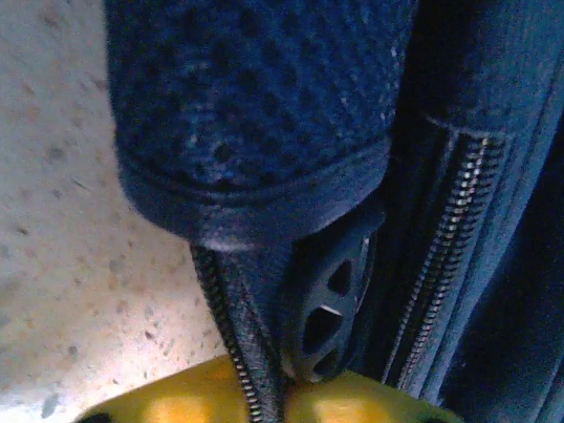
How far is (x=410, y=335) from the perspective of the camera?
8.1cm

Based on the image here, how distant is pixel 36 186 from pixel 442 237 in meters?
0.072

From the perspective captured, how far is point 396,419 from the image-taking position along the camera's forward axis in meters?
0.065

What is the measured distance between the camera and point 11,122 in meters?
0.066

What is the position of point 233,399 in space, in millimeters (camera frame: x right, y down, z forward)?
(-8, 32, 69)

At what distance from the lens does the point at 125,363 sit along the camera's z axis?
0.327ft

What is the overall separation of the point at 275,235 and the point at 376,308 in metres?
0.041

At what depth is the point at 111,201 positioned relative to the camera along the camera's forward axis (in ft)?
0.278

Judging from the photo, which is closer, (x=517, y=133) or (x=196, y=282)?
(x=517, y=133)

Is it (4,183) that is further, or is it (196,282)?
(196,282)

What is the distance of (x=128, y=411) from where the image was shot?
0.063 metres

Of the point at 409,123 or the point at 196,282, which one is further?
the point at 196,282

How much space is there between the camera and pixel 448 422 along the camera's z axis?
6.2 cm

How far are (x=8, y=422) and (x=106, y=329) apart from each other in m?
0.025

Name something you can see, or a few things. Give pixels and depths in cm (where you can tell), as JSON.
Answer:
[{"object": "dark strap buckle", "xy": [330, 298], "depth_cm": 6.1}, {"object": "padded mesh strap", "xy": [252, 99]}]

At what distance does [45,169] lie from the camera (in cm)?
7.2

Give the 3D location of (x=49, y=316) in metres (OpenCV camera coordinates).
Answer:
(-0.047, 0.021, 0.080)

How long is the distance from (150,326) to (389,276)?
0.206 ft
